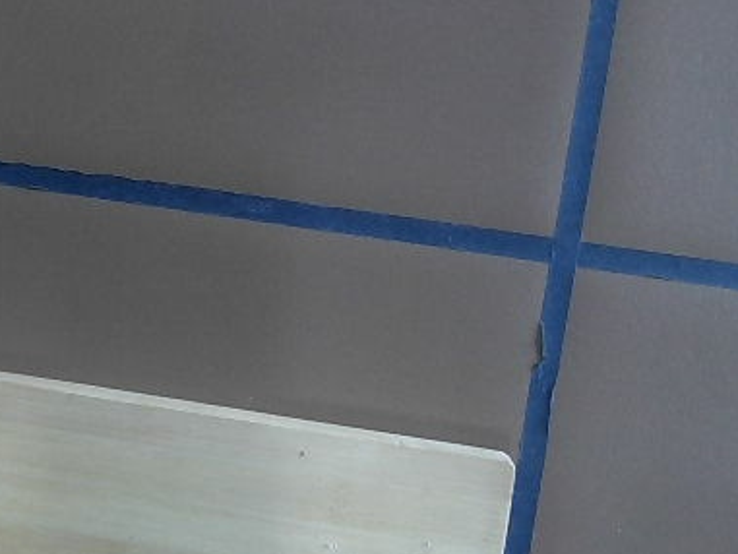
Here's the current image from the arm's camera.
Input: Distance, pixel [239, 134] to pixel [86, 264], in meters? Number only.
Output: 0.081
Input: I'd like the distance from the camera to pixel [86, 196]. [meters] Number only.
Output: 0.352
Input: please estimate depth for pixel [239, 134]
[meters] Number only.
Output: 0.353
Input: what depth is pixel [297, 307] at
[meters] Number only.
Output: 0.356
